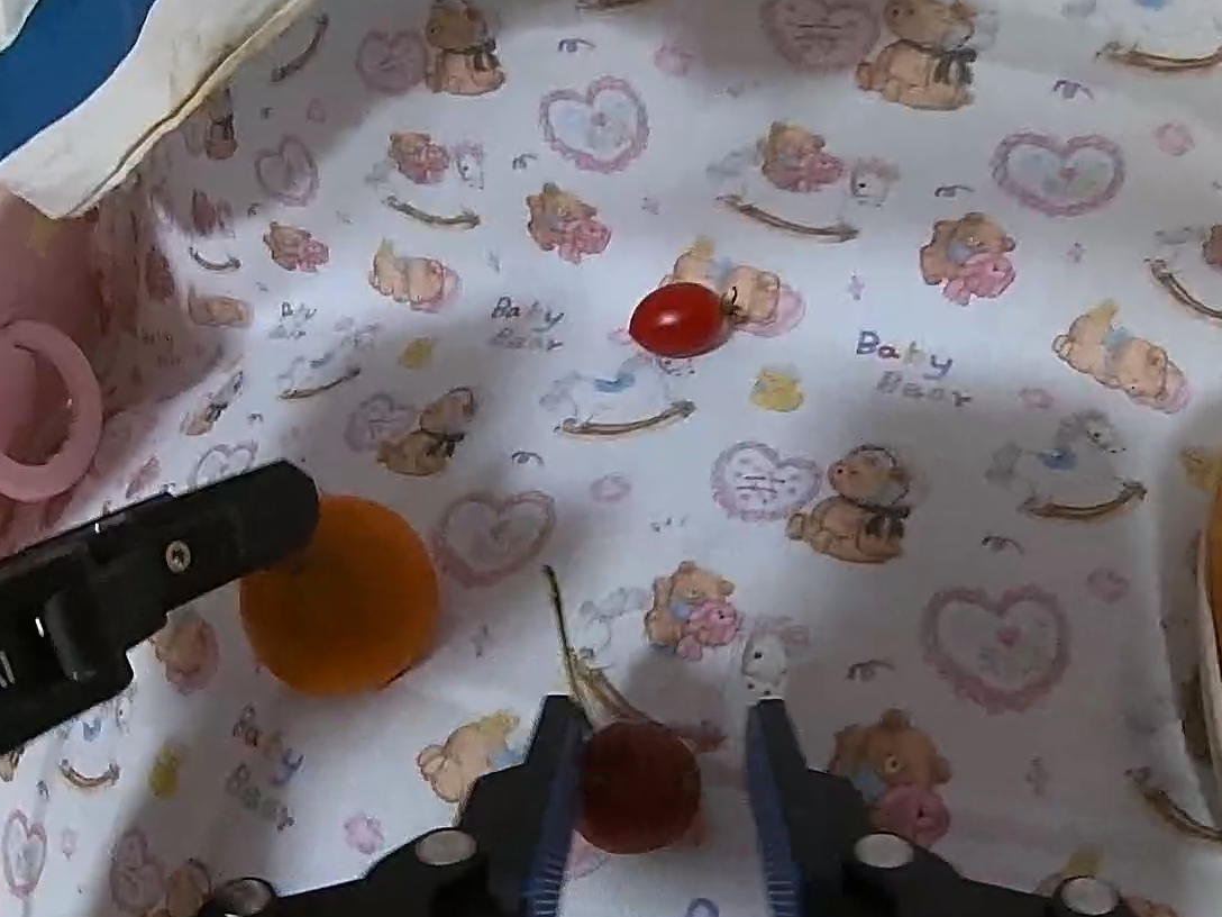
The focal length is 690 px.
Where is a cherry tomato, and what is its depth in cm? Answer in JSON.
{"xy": [680, 318], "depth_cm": 19.9}
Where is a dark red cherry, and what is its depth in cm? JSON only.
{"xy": [640, 788], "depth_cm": 11.2}
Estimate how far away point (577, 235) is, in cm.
21.9
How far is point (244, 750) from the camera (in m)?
0.156
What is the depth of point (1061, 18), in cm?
10.2
